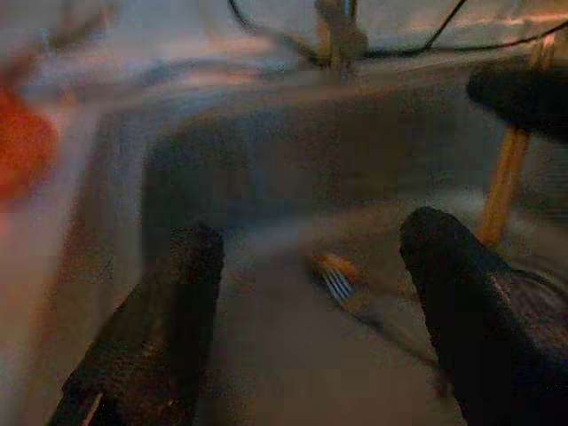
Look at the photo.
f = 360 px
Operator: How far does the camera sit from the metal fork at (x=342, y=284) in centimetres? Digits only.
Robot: 39.5
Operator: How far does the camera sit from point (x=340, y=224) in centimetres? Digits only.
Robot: 46.3
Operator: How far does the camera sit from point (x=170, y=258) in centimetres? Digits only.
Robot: 7.6
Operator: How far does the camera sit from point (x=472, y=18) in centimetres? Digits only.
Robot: 50.8
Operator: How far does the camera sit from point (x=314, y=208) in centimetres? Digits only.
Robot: 44.9
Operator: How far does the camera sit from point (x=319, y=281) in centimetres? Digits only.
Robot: 40.1
